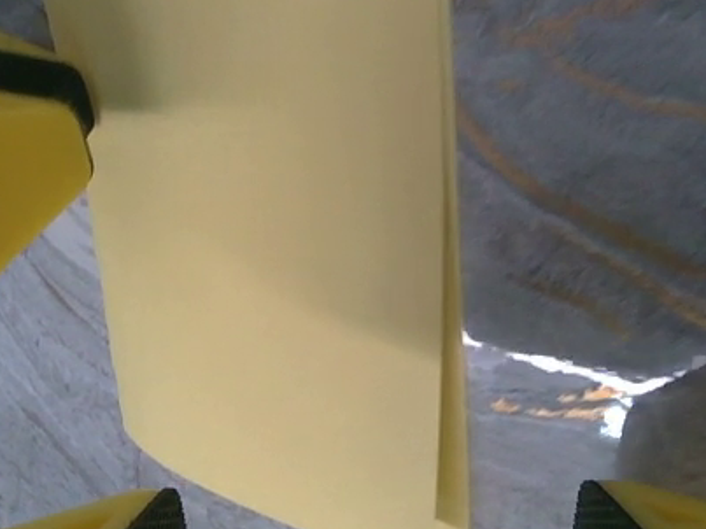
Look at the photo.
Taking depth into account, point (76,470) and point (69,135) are thirteen centimetres apart.
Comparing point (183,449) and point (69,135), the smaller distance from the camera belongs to point (69,135).
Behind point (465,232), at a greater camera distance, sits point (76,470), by eleven centimetres.
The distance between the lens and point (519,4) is nine centimetres.
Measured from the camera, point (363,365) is twelve centimetres away.
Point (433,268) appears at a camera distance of eleven centimetres.
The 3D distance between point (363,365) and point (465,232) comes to four centimetres.
